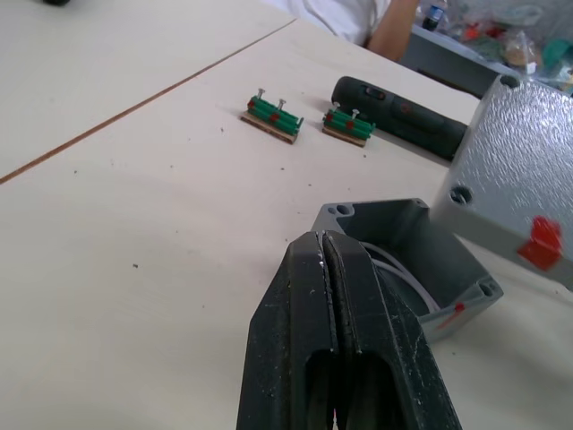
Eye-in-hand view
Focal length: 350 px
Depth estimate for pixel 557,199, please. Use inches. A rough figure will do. The camera is 5 in from pixel 557,199.
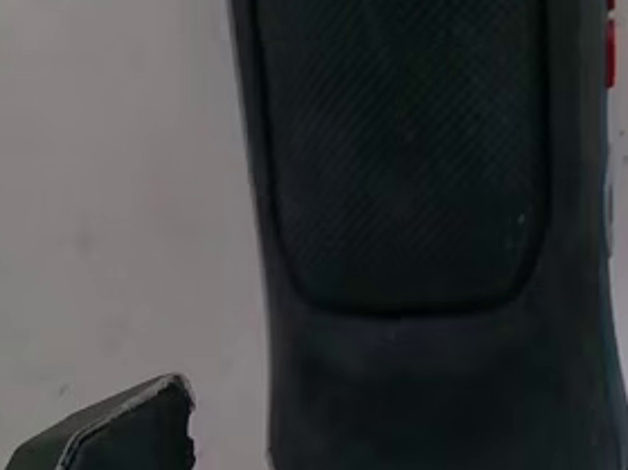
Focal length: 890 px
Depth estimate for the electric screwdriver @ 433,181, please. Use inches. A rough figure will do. The camera is 3 in from the electric screwdriver @ 433,181.
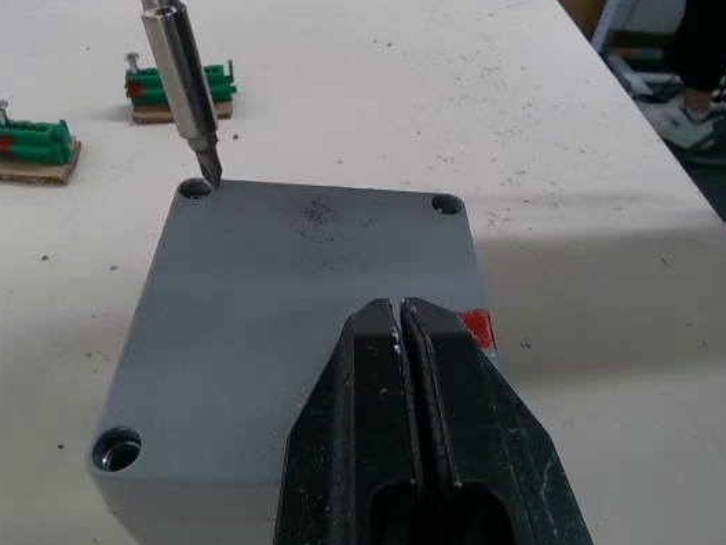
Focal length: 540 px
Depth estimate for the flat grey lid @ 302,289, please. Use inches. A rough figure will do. The camera is 4 in from the flat grey lid @ 302,289.
